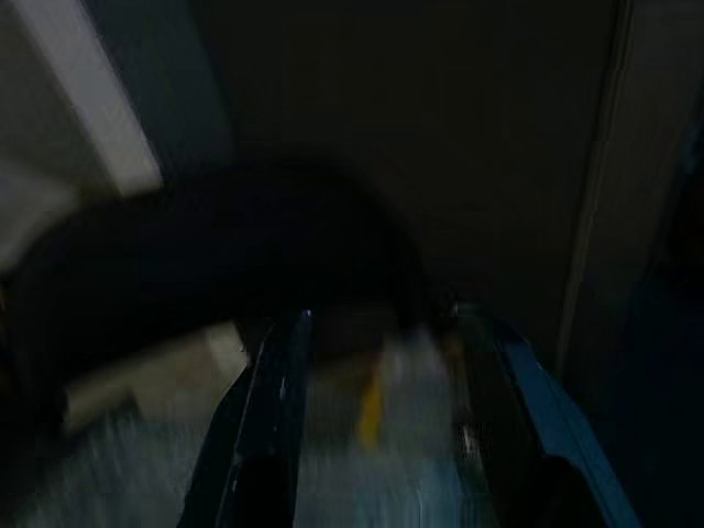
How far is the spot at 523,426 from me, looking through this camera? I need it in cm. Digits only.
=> 7.2
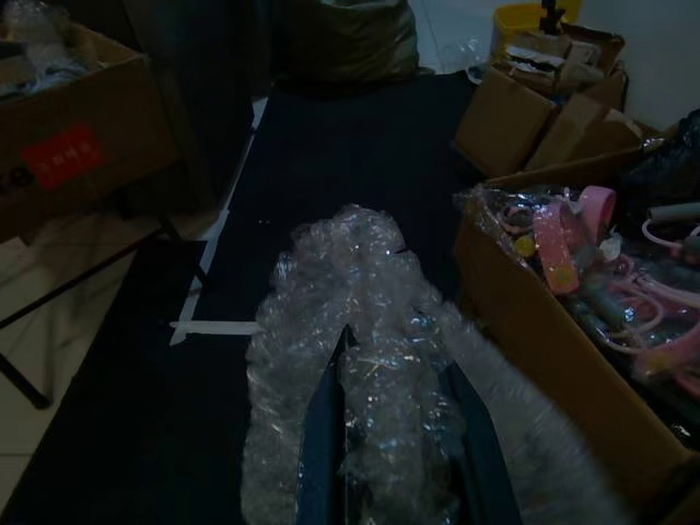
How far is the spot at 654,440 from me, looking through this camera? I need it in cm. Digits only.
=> 48.3
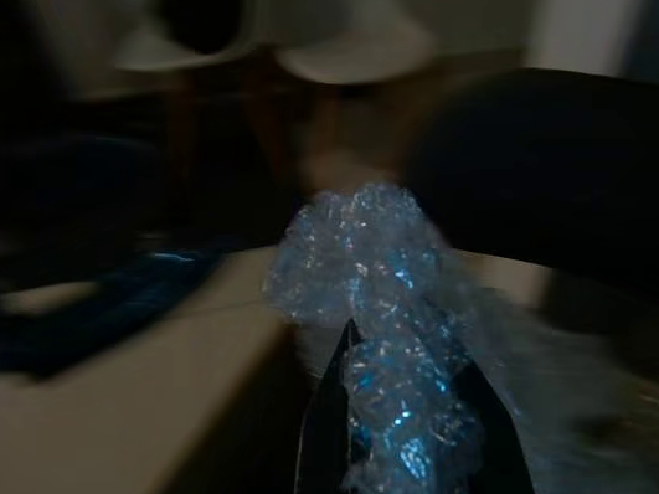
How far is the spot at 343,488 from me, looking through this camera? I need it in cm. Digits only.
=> 6.7
